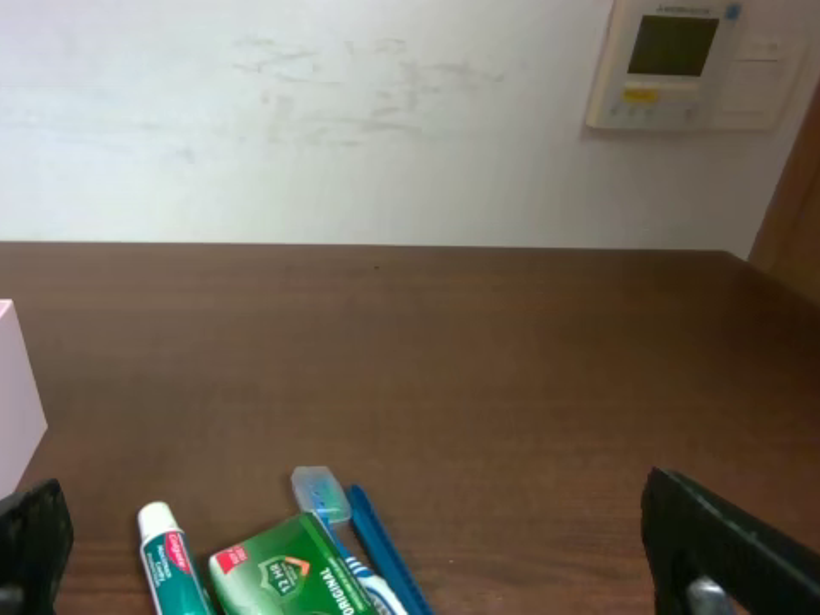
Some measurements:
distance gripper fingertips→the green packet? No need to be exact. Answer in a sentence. The fingertips are 7 in from the green packet.
